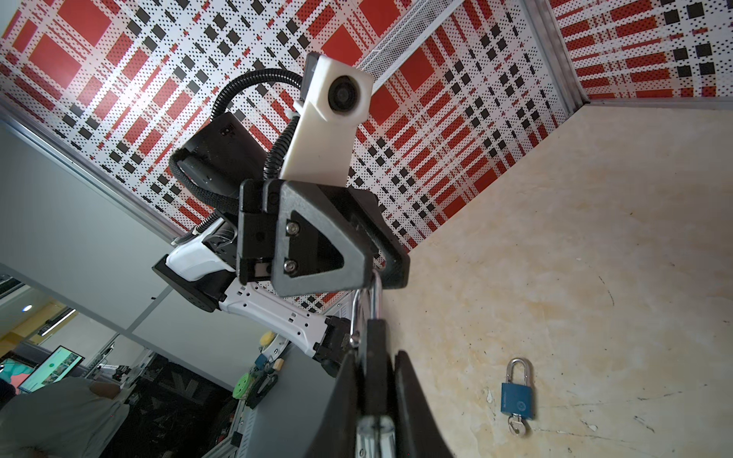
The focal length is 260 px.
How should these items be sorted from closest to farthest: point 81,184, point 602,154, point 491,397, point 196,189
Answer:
point 196,189 < point 491,397 < point 602,154 < point 81,184

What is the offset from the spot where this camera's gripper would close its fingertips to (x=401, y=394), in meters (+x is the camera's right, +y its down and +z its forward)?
(0.009, -0.007, -0.025)

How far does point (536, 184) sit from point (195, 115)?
813mm

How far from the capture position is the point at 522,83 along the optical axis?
2.220 ft

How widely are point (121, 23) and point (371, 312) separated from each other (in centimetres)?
79.0

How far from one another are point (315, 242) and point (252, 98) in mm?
598

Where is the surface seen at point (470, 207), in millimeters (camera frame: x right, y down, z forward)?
(269, -42, 694)

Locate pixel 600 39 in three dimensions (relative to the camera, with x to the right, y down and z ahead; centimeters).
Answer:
(49.0, -36.9, 54.8)

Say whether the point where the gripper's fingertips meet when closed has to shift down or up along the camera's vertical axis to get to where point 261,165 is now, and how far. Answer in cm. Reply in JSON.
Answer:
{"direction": "up", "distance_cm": 9.8}

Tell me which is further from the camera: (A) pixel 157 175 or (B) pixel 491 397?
(A) pixel 157 175

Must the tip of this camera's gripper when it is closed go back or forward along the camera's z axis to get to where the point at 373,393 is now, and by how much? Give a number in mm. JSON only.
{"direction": "back", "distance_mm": 21}

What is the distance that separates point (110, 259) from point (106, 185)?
0.226m

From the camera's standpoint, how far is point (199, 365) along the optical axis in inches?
36.39

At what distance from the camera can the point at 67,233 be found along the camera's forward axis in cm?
68.0

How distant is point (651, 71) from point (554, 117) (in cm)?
21.2

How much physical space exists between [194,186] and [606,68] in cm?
82.8

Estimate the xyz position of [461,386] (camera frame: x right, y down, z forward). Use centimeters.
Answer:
(14.5, 24.4, 41.1)

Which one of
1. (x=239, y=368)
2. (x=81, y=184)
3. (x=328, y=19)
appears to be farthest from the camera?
(x=239, y=368)

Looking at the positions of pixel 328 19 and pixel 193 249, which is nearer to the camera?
pixel 193 249

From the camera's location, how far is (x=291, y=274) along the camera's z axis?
0.505ft

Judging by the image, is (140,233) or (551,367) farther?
(140,233)

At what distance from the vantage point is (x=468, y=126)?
0.701 meters

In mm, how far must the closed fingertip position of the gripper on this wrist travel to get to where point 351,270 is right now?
39

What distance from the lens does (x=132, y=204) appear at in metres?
0.656

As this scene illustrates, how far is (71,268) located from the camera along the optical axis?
28.43 inches

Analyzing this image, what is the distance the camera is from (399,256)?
0.402ft

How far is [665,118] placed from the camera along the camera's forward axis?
18.54 inches
